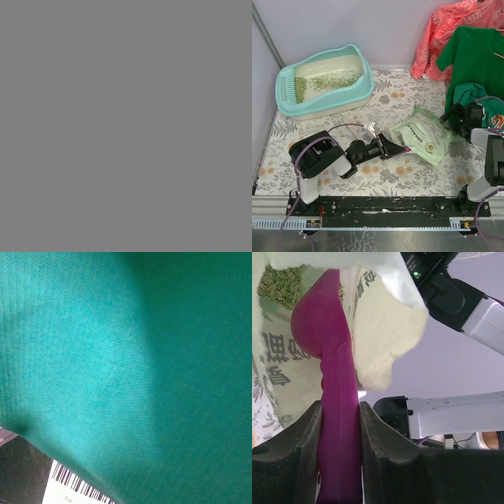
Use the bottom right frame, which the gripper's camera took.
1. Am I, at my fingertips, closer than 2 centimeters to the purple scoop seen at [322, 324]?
no
